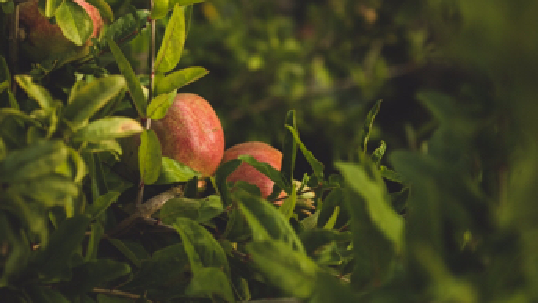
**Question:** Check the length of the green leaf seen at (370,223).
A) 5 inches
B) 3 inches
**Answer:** B

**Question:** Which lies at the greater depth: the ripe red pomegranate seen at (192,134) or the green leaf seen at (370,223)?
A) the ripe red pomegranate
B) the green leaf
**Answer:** A

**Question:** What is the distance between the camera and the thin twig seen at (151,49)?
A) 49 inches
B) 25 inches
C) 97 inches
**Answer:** B

